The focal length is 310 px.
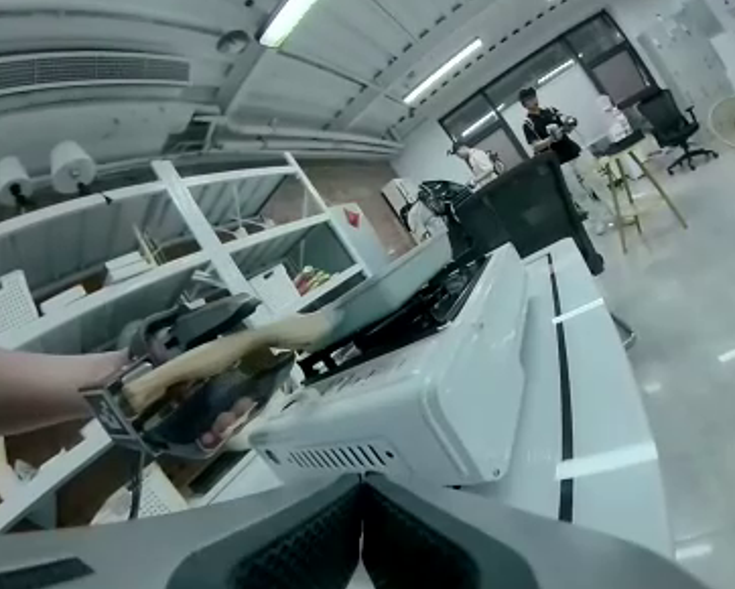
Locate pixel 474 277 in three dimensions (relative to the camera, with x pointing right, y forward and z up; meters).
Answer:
(0.121, 0.338, 0.020)

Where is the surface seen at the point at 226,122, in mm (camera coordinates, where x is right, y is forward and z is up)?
(-1094, 2146, 1359)

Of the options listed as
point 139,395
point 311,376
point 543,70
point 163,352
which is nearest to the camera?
point 139,395

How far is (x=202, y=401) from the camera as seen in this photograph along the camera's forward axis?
0.207 meters

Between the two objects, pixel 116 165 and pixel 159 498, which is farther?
pixel 116 165

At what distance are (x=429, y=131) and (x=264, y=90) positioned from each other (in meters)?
2.951

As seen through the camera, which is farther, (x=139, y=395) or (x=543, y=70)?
(x=543, y=70)

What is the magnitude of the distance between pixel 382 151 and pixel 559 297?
16.070 ft

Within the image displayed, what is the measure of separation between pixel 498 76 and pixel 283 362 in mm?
5768

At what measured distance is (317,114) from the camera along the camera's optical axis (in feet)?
11.519

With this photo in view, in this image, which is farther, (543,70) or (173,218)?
(543,70)

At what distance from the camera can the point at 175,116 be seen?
173.6cm

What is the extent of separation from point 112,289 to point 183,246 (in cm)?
109.7

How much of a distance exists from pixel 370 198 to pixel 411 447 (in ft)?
14.589

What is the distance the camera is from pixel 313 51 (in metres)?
2.463

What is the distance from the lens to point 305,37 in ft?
7.326

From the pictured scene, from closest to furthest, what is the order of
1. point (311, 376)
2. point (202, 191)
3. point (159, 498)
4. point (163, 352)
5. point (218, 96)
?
point (163, 352) → point (311, 376) → point (159, 498) → point (202, 191) → point (218, 96)

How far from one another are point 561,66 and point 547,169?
14.982ft

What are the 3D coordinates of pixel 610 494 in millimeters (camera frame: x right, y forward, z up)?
(121, 110, -97)

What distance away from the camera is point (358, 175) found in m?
4.430

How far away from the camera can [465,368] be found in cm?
17.4

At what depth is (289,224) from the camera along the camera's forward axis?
70.37 inches

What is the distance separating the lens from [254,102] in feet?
8.599
